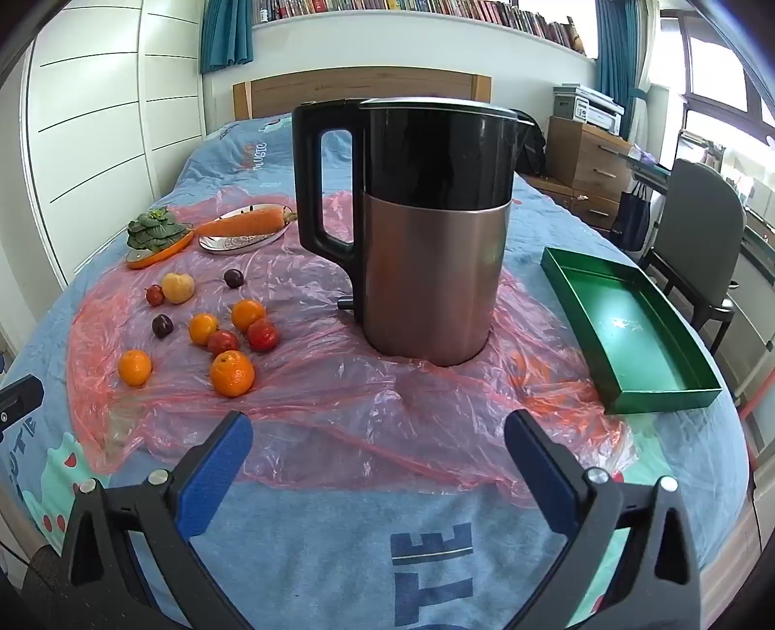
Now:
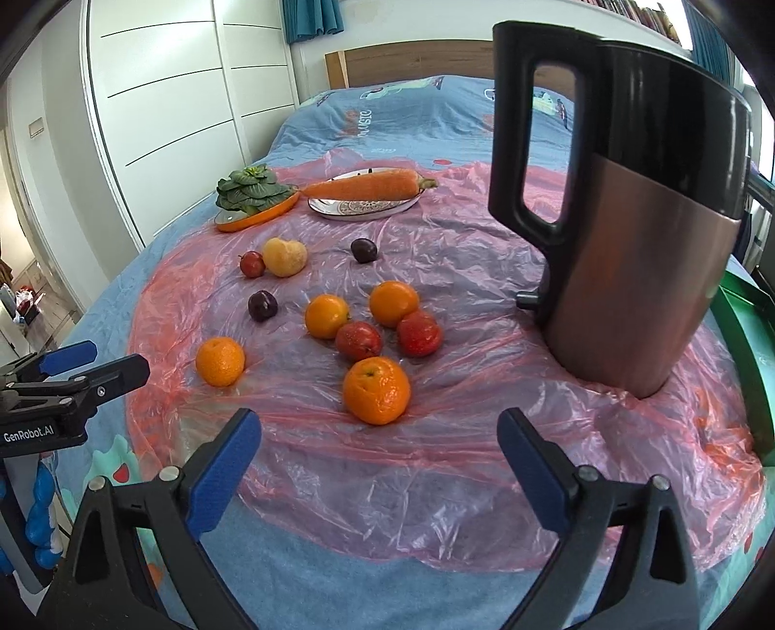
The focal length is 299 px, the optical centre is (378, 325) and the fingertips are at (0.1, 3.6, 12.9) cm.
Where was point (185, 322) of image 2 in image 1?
[109, 342]
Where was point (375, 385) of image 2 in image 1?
[226, 367]
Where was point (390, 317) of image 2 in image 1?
[244, 325]
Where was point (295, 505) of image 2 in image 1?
[183, 451]
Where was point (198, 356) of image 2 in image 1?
[119, 365]
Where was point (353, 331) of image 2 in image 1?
[218, 336]
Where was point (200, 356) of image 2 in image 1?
[121, 365]
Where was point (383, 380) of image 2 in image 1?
[231, 363]
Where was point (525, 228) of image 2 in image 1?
[326, 251]
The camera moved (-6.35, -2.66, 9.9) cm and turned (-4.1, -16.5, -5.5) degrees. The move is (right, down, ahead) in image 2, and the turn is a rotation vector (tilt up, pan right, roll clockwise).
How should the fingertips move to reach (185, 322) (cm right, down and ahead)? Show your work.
Match in image 1: (109, 342)
Lens distortion: too large to triangulate
Depth ≈ 27.8 cm
Right of the camera ≈ -21.1 cm
Down from the camera ≈ -0.3 cm
From the fingertips = (right, down, depth) − fingertips = (-21.1, -0.3, 27.8) − (0.1, 3.6, 12.9) = (-21.2, -3.9, 14.9) cm
If I closed now, would that point be between the fingertips? no
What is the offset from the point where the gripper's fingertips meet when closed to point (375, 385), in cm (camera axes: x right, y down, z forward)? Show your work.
Match in image 1: (226, 367)
Lens distortion: too large to triangulate
Depth ≈ 18.2 cm
Right of the camera = (x − centre x) × depth / focal length = (375 − 378) × 18.2 / 299 = -0.2 cm
Down from the camera = (y − centre y) × depth / focal length = (385 − 325) × 18.2 / 299 = 3.7 cm
From the fingertips = (right, down, depth) − fingertips = (-0.2, 3.7, 18.2) − (0.1, 3.6, 12.9) = (-0.3, 0.1, 5.3) cm
If I closed now, would that point be between the fingertips? no
